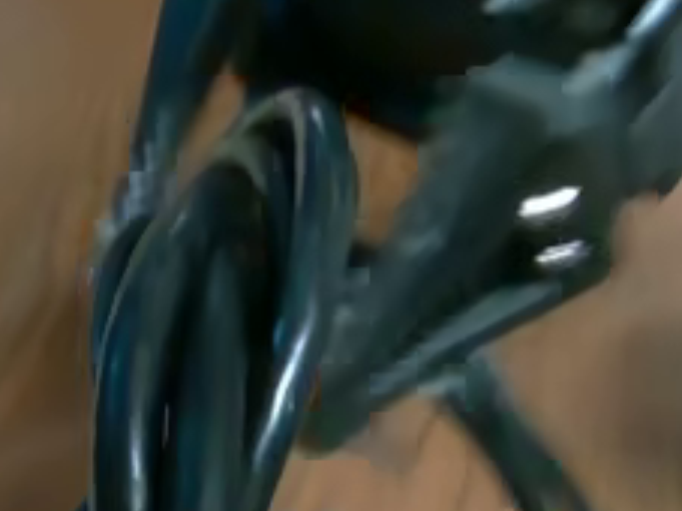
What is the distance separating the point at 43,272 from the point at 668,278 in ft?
1.212

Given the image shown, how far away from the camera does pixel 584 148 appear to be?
0.183 m

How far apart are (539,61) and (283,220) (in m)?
0.096

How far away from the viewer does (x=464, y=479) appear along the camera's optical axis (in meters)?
0.503

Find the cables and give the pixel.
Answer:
(223,383)

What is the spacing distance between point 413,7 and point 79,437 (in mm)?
400

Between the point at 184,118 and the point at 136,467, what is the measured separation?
133 mm

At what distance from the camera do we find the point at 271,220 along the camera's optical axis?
10.2 cm

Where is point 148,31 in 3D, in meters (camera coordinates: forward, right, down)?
(0.760, -0.154, -0.178)

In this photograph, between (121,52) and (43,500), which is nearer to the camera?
(43,500)

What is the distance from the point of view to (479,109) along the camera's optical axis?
0.581ft

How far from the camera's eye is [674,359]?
0.545 meters

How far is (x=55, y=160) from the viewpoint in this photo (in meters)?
0.669

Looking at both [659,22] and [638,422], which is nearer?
[659,22]

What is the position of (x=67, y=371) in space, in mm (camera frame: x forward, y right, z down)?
(553, -160, 67)

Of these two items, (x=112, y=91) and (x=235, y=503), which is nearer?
(x=235, y=503)

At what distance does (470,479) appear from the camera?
1.649ft

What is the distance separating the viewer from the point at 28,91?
72.1cm
